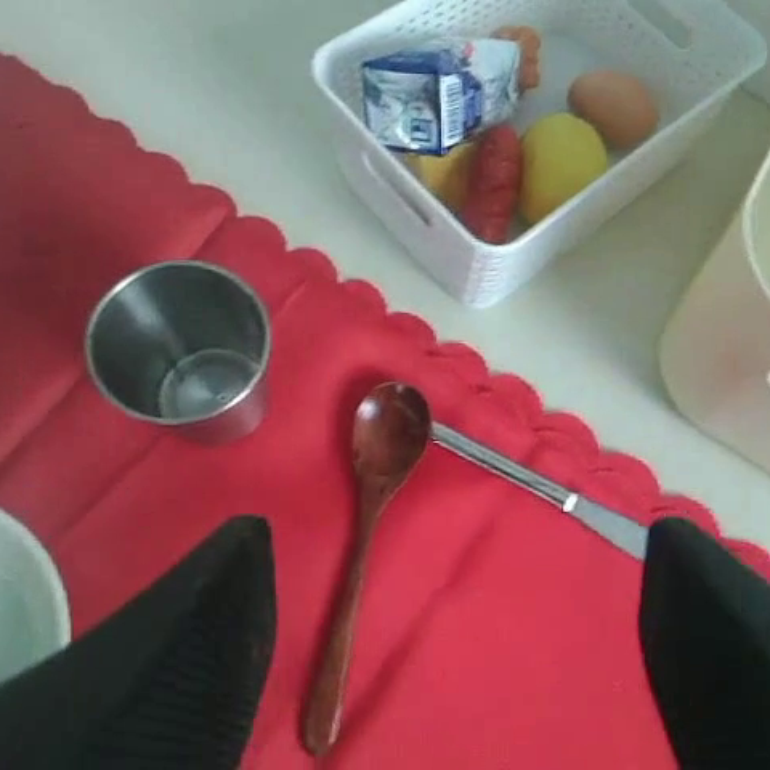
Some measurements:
Prompt: Reading the picture upward from its lower edge, which comes last, the dark wooden spoon at (392, 416) or the brown egg at (610, 100)?
Response: the brown egg

Prompt: Filling the blank in 'the dark wooden spoon at (392, 416) is to the ___ of the brown egg at (610, 100)', which word makes it true, right or left?
Response: left

